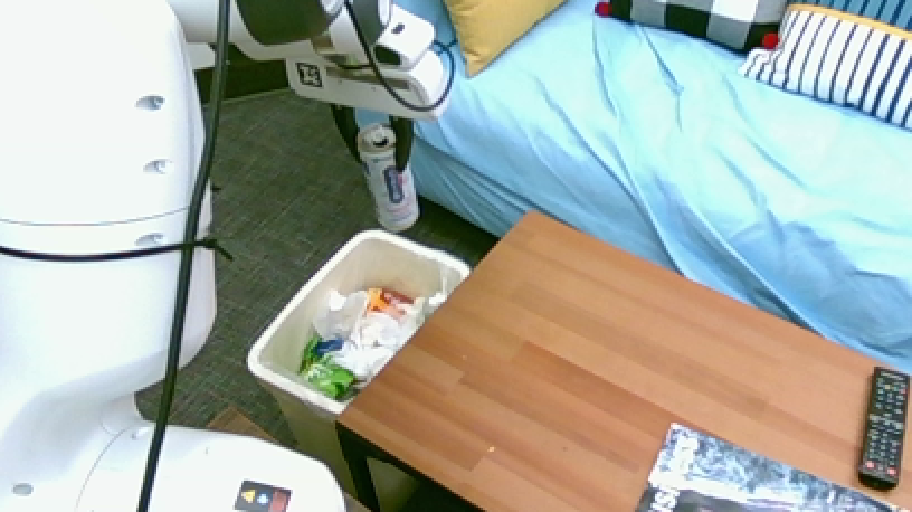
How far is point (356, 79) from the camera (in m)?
1.02
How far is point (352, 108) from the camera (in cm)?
108.3
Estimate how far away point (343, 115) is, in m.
1.08
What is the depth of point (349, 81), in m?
1.03
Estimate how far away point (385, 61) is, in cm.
96.4
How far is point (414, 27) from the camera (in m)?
0.98
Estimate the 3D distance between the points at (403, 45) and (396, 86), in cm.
6.2
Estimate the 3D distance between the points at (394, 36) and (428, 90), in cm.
6.7
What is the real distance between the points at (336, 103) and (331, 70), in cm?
5.2
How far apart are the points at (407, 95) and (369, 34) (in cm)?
15.4
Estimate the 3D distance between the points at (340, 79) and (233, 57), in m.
0.19
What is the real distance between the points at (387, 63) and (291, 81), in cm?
16.3
